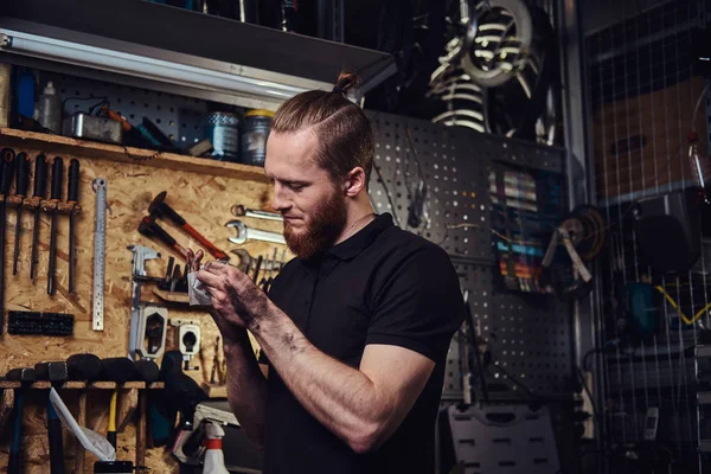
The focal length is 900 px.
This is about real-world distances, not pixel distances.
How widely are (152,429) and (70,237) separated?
0.67m

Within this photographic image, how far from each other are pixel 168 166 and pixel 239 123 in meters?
0.33

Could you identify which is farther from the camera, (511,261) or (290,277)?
(511,261)

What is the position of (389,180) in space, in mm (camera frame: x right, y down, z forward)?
(134, -223, 3547)

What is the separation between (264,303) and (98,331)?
5.05ft

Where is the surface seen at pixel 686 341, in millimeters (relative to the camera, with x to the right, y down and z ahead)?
(1263, 400, 3412)

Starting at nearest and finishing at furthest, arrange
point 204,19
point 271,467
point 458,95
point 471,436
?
point 271,467 < point 204,19 < point 471,436 < point 458,95

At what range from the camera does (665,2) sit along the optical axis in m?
3.71

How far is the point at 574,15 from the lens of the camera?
4.12 metres

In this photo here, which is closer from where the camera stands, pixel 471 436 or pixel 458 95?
pixel 471 436

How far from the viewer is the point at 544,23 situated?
404 cm

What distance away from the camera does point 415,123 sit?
367cm

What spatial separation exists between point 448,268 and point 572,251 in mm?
2263

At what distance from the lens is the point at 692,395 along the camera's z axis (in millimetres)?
3367

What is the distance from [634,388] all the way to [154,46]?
2.28 m

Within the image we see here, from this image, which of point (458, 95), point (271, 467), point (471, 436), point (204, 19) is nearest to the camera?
point (271, 467)

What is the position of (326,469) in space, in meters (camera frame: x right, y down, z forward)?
(-0.05, 0.39, 1.52)

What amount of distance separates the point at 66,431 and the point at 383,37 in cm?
187

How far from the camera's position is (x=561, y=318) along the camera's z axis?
3949 mm

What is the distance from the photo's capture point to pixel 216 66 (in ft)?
9.91

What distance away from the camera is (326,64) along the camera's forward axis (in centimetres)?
310

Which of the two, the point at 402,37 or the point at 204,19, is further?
the point at 402,37

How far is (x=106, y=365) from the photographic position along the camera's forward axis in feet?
8.84
